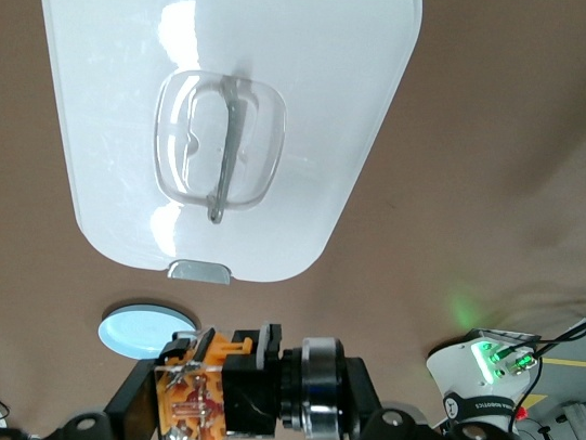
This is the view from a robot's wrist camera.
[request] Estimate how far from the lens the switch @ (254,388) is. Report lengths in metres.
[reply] 0.140 m
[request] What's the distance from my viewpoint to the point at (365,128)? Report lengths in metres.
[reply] 0.328 m
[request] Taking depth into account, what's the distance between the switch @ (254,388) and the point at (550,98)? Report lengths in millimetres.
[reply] 507 mm
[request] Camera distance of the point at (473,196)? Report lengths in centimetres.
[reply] 59.4 cm
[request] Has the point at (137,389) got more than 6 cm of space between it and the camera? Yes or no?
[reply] yes
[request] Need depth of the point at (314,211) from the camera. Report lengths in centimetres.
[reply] 39.1 cm
